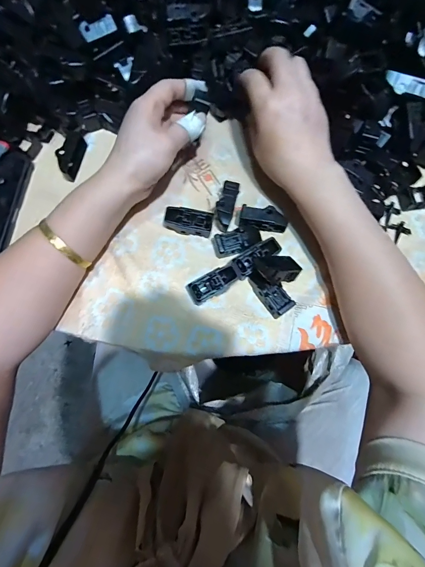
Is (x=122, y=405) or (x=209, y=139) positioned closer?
(x=209, y=139)

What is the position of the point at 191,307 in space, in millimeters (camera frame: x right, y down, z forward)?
(-21, 24, 307)

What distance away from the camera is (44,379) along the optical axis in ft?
3.45

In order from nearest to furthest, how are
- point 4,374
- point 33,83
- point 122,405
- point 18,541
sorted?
1. point 18,541
2. point 4,374
3. point 33,83
4. point 122,405

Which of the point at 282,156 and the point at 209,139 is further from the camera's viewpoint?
the point at 209,139

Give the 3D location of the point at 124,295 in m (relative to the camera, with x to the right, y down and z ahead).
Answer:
(-0.088, 0.012, 0.306)

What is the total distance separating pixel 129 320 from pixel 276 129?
0.737 ft

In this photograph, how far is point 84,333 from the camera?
0.30 metres

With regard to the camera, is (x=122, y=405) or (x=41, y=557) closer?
(x=41, y=557)

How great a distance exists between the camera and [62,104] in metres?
0.32

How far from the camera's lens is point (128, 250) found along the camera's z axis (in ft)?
1.04

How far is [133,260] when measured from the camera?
0.31 meters

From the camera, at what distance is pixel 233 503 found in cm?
26.2

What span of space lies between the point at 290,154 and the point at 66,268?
228 millimetres

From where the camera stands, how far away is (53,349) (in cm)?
106.2

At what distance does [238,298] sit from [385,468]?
17.8 cm

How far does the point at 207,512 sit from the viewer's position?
0.816ft

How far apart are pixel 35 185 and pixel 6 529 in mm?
312

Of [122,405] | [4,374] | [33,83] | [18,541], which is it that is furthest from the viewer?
[122,405]

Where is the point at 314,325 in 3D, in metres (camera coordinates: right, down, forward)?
(0.101, 0.042, 0.305)

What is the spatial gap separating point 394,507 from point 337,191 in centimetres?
24.2

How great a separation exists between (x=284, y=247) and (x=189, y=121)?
15.4 cm

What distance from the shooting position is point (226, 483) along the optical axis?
274 mm
